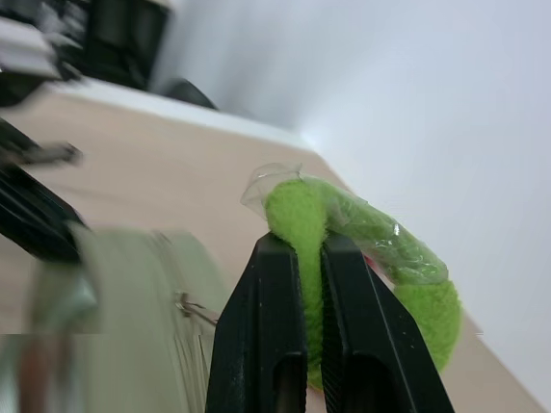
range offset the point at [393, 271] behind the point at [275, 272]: 0.038 m.
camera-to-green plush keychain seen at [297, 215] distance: 0.084 m.
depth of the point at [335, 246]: 0.080 m.
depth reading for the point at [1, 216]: 0.183 m.
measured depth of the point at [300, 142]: 0.890 m.
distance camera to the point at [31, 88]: 0.178 m.
